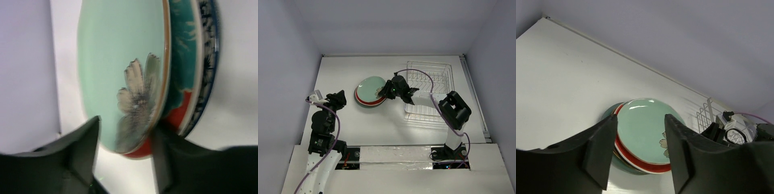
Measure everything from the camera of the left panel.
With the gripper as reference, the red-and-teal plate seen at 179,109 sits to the right.
